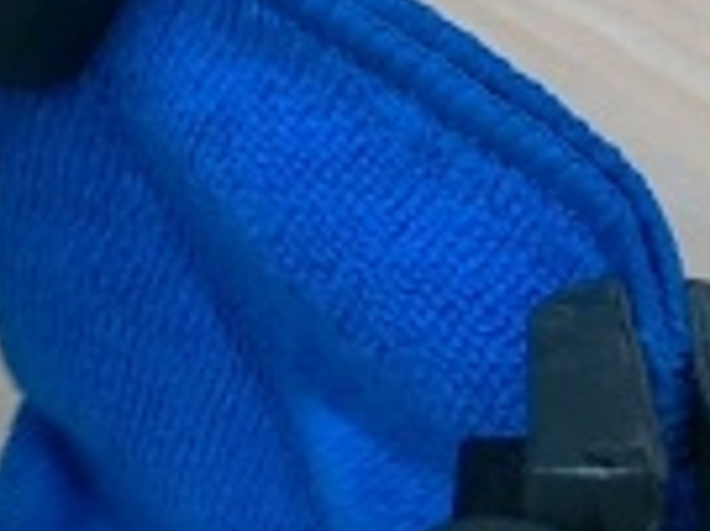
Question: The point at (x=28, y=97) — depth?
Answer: 151 millimetres

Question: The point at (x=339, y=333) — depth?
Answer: 111 millimetres

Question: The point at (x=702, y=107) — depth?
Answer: 268 millimetres

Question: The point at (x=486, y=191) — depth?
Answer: 103 millimetres

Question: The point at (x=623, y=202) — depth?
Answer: 96 millimetres

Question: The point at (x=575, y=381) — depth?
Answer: 82 millimetres

